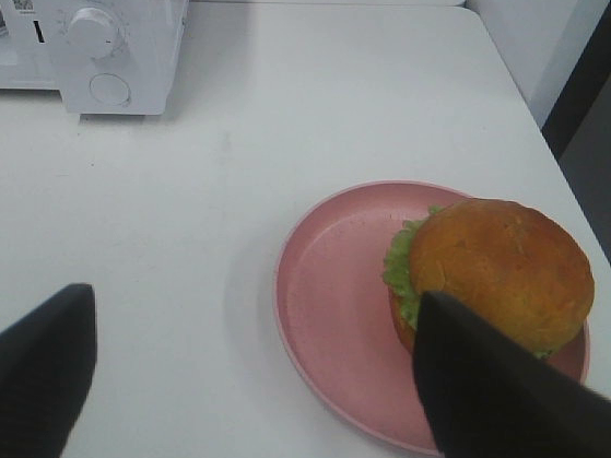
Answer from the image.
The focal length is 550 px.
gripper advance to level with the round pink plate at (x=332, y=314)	0.23 m.
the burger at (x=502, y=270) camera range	0.30 m.
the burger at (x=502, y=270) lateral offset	0.13 m to the right.
